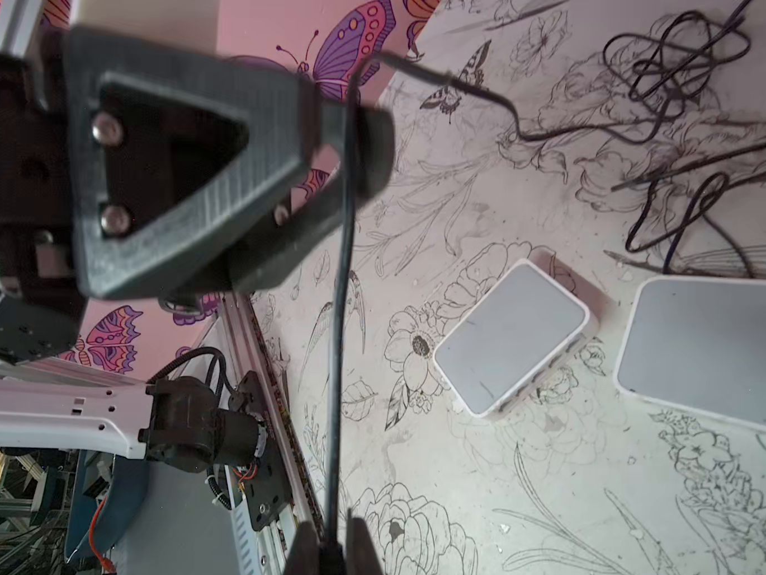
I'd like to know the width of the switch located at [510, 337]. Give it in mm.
70 mm.
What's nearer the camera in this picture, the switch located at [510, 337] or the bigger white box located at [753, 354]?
The bigger white box.
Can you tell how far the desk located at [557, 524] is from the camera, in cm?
24.2 cm.
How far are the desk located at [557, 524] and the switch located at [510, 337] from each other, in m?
0.117 m.
